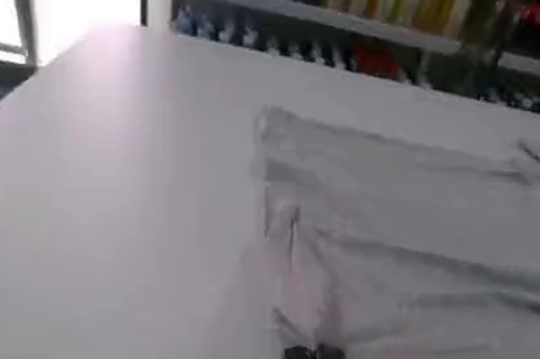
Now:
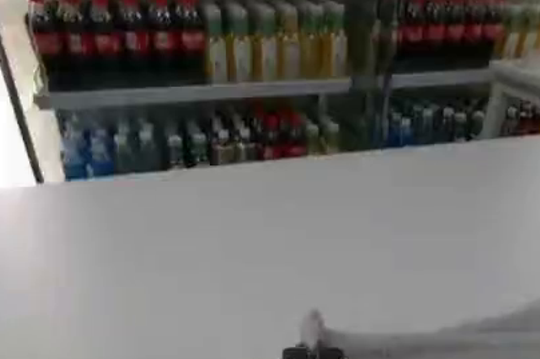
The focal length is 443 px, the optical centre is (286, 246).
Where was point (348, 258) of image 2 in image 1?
[401, 159]
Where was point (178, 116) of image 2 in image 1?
[281, 38]
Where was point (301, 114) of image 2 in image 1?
[400, 67]
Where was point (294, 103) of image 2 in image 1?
[397, 55]
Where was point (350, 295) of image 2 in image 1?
[393, 181]
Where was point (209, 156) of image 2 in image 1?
hidden
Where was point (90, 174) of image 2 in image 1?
hidden
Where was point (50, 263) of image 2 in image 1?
[153, 84]
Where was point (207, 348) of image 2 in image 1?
[263, 174]
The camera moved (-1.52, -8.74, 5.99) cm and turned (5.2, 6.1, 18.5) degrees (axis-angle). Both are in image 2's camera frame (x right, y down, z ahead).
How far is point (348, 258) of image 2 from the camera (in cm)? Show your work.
Same point in image 1: (401, 159)
Lens distortion: small
Without the rotation = (401, 159) rotated by (-5.2, -6.1, -18.5) degrees = (325, 177)
Parallax in y = 177 - 258 = -81 px
Pixels from centre = 177 - 246 = -69 px
Depth = (focal length * move down - pixels from centre * move ahead) / parallax = (443 * (-8.74) - (-69) * 5.99) / (-81) = (-3871.82 - (-413.31)) / (-81) = -3458.51 / (-81) = 42.7 cm
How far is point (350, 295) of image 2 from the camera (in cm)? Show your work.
Same point in image 1: (393, 181)
Lens distortion: small
Without the rotation = (393, 181) rotated by (-5.2, -6.1, -18.5) degrees = (325, 200)
Parallax in y = 200 - 295 = -95 px
Pixels from centre = 200 - 246 = -46 px
Depth = (focal length * move down - pixels from centre * move ahead) / parallax = (443 * (-8.74) - (-46) * 5.99) / (-95) = (-3871.82 - (-275.54)) / (-95) = -3596.28 / (-95) = 37.9 cm
